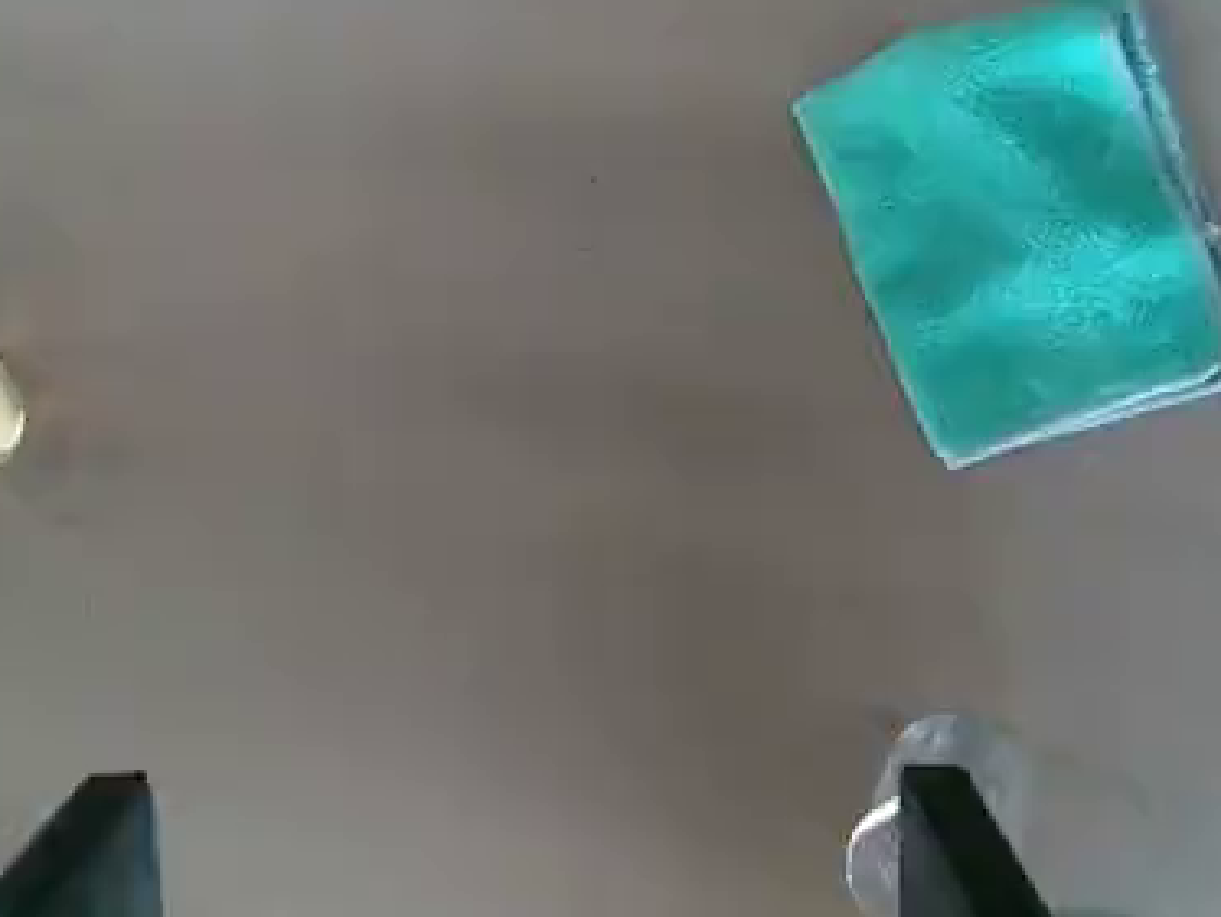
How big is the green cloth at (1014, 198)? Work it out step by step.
Actual size ~ 14.7 cm
Endpoints: (955, 26), (1093, 423)
Size in pixels = sqrt((1093 - 955)**2 + (423 - 26)**2) = 420 px
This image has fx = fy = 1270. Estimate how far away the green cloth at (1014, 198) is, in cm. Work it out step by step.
Distance = focal length * actual size / size in pixels = 1270 * 14.7 / 420 = 44.5 cm
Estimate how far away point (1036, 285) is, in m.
0.436
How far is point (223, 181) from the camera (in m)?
0.571
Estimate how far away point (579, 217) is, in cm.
50.9
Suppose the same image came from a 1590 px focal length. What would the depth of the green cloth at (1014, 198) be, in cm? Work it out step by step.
Distance = focal length * actual size / size in pixels = 1590 * 14.7 / 420 = 55.6 cm
